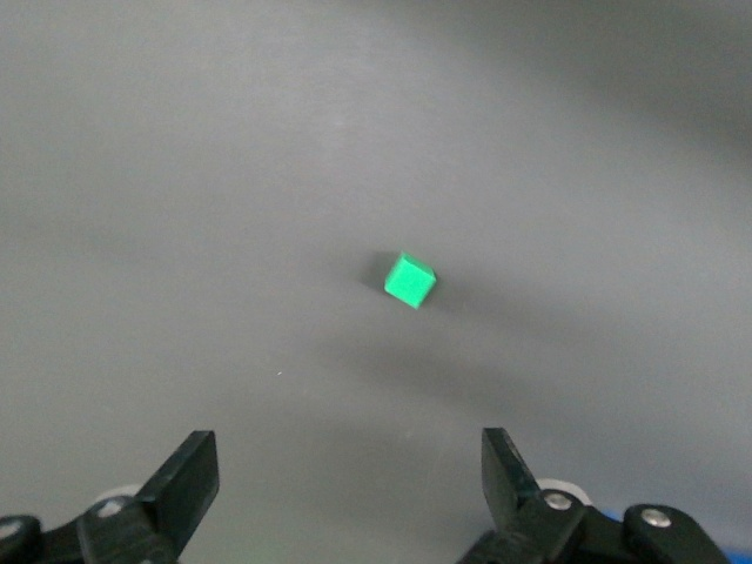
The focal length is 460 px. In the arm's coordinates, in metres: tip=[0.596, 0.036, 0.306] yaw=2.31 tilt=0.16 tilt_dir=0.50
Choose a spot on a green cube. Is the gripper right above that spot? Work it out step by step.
Green cube: at (410, 280)
Spot straight below the gripper: (380, 275)
Offset right in the image ≈ 0.030 m
Offset up in the image ≈ -0.001 m
Image right, in the arm's axes = (cos(yaw), sin(yaw)) = (cos(2.31), sin(2.31)) = (-0.674, 0.739)
Image up, in the arm's axes = (-sin(yaw), cos(yaw)) = (-0.739, -0.674)
Move = offset right * image right + offset up * image up = 0.030 * (-0.674, 0.739) + (-0.001) * (-0.739, -0.674) = (-0.019, 0.023) m
Target = tip + move = (0.596, 0.036) + (-0.019, 0.023) = (0.577, 0.059) m
Distance to move = sqrt((-0.019)^2 + 0.023^2) = 0.030 m
Lined up (within 0.02 m)? 0.030 >= 0.02, so no
